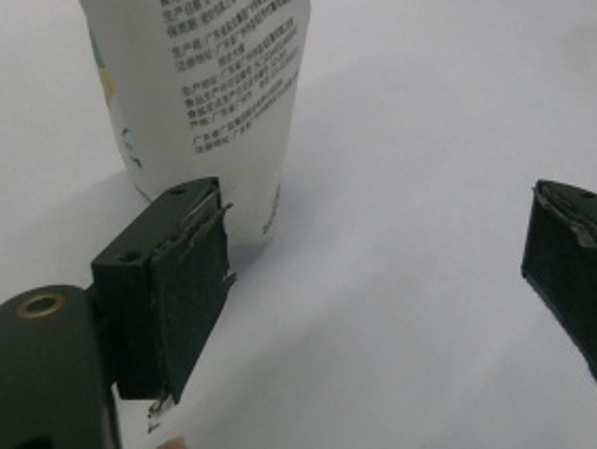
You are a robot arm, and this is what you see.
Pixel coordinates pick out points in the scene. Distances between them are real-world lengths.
### How far is it from the spot at pixel [332, 258] over to the spot at pixel [149, 154]?
About 7 cm

### depth of the spot at pixel [351, 279] relative to the spot at pixel [147, 145], how much more
About 5 cm

### Check which of the pouch seen at [215, 84] and the spot at pixel [211, 356] is farther from the camera.
The spot at pixel [211, 356]

### In three-dimensional space, how far apart are the spot at pixel [211, 356] and the pouch seen at [215, 84]?
About 8 cm

### How far is the spot at pixel [149, 77] located from the spot at pixel [351, 279]?
About 9 cm

### Measure the spot at pixel [434, 362] to the spot at pixel [147, 145], straight line.
About 10 cm

### Depth reading at the spot at pixel [434, 362]?
About 14 cm

### What's the depth of the spot at pixel [332, 258] in this frame?
About 16 cm

